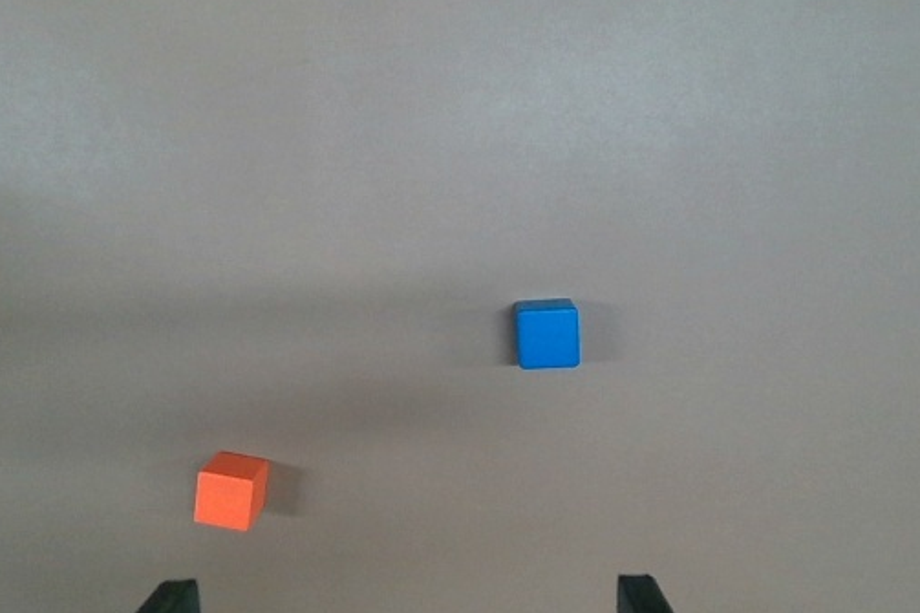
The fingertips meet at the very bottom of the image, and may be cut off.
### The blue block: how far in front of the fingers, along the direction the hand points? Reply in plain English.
The remaining forward travel before the fingers are even with the blue block is 417 mm.

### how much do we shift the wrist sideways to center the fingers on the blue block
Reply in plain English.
Relative to the jaws, the side-to-side position of the blue block is 89 mm to the right.

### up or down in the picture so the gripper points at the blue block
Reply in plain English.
In this camera frame, the fingers aim at the blue block once they move up.

